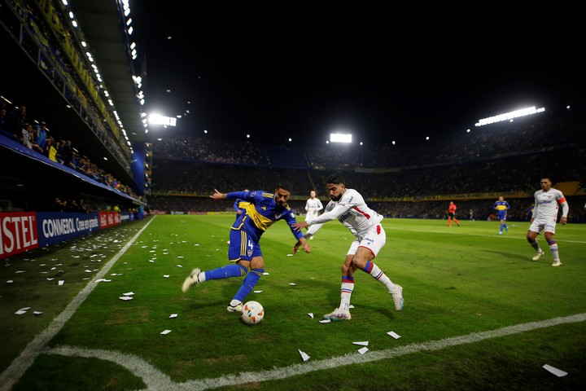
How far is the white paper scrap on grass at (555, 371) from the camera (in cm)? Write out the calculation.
Opposite edges: (542, 365), (566, 375)
Real span ≈ 24.8 cm
Apparent span = √((566 − 542)² + (375 − 365)²) = 26 px
Focal length ≈ 300 px
Distance from the camera = focal length × real span / apparent span = 300 × 24.8 / 26 = 286.2 cm
